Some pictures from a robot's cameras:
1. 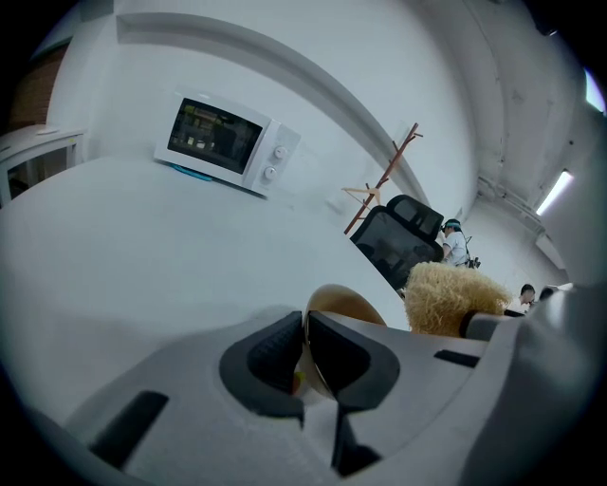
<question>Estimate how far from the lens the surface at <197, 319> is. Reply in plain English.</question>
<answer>Maybe 118mm.</answer>
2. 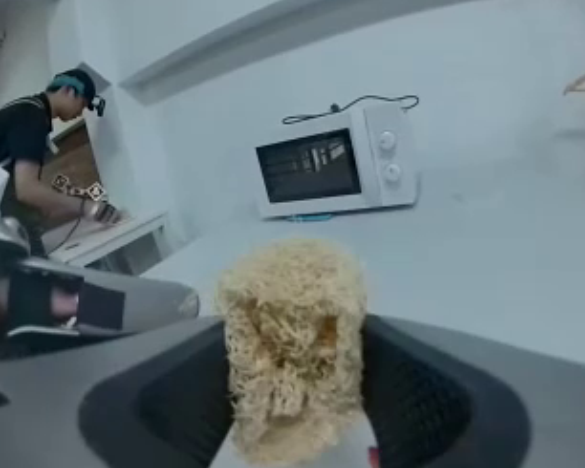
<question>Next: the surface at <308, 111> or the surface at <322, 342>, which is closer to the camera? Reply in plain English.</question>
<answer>The surface at <322, 342> is closest.</answer>
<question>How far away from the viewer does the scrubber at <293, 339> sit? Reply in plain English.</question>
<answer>Roughly 105mm.</answer>
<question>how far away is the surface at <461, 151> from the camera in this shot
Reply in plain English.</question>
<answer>It's roughly 968mm from the lens.</answer>
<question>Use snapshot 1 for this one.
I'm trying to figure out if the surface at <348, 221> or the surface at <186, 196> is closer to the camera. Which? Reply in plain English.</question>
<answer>Should be the surface at <186, 196>.</answer>
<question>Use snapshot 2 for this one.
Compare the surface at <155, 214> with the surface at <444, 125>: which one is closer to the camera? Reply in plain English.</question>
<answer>That's the surface at <444, 125>.</answer>
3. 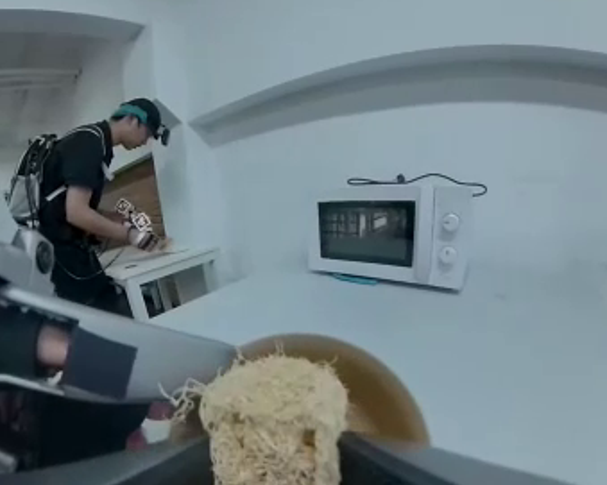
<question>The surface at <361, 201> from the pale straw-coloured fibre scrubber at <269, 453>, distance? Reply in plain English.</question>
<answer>They're about 680mm apart.</answer>
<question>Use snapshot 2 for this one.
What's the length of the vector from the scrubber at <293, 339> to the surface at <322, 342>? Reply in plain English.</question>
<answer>About 11mm, straight-line.</answer>
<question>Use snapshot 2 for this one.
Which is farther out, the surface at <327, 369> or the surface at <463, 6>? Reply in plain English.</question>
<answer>The surface at <463, 6> lies farther out.</answer>
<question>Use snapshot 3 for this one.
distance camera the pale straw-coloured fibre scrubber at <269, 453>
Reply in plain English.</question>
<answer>The pale straw-coloured fibre scrubber at <269, 453> sits about 75mm away.</answer>
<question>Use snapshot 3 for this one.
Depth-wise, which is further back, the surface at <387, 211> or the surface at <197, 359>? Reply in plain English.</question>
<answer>The farther one is the surface at <387, 211>.</answer>
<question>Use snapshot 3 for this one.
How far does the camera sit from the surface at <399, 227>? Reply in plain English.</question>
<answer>Somewhere near 662mm.</answer>
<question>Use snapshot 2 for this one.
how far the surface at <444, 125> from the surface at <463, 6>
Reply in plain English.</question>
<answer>Somewhere around 456mm.</answer>
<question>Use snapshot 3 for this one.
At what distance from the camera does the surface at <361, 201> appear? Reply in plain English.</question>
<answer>Looks like 711mm.</answer>
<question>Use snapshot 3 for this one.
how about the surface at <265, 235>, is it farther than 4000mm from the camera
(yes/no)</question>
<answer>no</answer>
